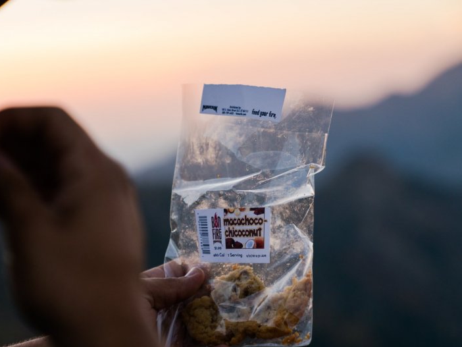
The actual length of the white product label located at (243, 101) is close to 5.8 cm.
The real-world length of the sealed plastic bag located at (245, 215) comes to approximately 18.2 cm.
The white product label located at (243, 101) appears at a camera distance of 68.1 cm.
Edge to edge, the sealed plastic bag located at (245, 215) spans 10.0 cm.
